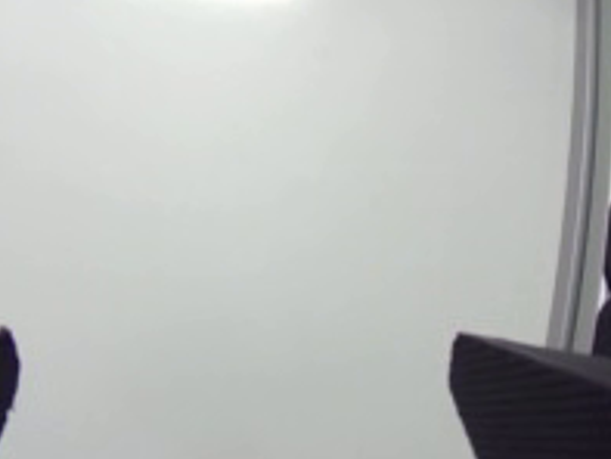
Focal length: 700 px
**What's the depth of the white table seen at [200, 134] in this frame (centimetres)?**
27.3 cm

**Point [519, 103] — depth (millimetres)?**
293 mm

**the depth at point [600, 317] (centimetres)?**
24.0 cm

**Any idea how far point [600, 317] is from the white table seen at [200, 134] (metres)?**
0.168 m

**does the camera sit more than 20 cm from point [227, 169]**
yes

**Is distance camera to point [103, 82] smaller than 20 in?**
yes

